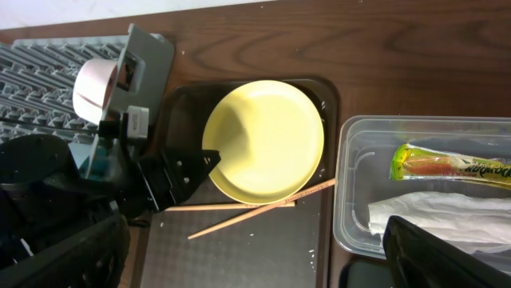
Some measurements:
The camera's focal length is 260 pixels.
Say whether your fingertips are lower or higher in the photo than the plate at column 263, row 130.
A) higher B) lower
B)
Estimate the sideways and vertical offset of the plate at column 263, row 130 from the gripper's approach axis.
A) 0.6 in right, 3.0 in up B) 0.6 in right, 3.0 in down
B)
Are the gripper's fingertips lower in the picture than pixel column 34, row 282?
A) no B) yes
A)
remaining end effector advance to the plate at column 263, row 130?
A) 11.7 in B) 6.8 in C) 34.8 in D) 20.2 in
A)
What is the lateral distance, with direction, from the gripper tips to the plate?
0.6 in right
